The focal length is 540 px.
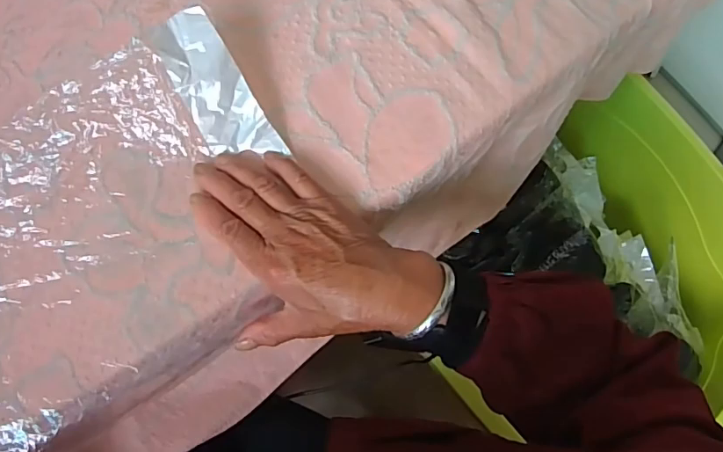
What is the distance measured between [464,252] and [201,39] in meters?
0.511

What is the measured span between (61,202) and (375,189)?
238 mm

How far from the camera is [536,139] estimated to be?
526 millimetres

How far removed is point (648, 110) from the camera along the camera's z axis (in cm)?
79.4

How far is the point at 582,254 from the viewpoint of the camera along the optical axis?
775 mm

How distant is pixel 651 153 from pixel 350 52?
0.672 metres

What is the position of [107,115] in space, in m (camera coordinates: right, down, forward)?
(-0.191, -0.078, 0.367)

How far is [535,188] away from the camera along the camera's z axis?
32.03 inches

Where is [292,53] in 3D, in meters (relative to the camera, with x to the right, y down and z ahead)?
(-0.057, -0.141, 0.426)

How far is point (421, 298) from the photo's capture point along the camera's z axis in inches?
13.28

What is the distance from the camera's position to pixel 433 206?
52.6 centimetres

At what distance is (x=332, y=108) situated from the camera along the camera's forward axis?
16.14 inches

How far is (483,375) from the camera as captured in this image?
34.8 centimetres

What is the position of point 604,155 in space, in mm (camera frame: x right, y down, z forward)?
(456, -120, 933)

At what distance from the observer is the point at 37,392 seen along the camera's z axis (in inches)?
12.40

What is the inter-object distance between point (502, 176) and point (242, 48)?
296 mm
